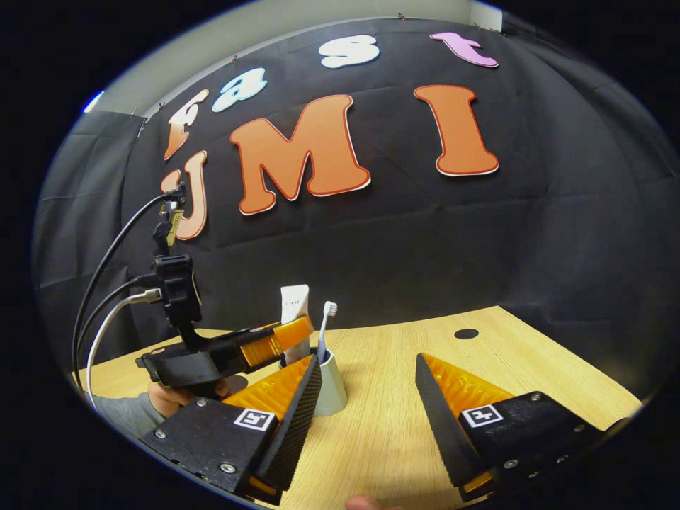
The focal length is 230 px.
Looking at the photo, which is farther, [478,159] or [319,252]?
[319,252]

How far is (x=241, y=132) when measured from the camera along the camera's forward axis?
1.698 feet

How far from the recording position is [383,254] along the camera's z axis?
0.53m

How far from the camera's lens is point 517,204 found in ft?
1.33

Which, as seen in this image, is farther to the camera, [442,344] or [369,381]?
[442,344]

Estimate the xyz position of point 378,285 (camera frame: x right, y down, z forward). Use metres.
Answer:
(0.095, 0.084, 0.552)

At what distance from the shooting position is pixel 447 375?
3.90 inches

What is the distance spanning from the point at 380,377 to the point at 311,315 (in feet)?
1.10

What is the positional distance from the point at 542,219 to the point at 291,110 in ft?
2.34

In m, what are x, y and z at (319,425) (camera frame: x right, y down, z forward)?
(-0.036, 0.254, 0.221)

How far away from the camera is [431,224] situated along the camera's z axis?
479mm

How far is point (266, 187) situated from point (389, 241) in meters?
0.35

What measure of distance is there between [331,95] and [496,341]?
0.73 metres

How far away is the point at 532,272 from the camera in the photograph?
0.43m

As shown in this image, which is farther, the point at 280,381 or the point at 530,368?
the point at 530,368

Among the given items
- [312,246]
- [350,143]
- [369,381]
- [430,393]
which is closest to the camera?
[430,393]

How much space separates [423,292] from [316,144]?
19.23 inches

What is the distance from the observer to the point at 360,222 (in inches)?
20.32

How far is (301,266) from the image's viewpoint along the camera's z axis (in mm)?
586

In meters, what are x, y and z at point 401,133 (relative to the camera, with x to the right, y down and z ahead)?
(0.131, -0.313, 0.433)

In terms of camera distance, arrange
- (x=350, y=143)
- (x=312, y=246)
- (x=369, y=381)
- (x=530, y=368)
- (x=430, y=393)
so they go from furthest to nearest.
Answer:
(x=312, y=246) → (x=350, y=143) → (x=369, y=381) → (x=530, y=368) → (x=430, y=393)

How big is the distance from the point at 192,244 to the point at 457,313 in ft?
2.82

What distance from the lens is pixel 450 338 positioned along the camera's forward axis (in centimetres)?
40.6
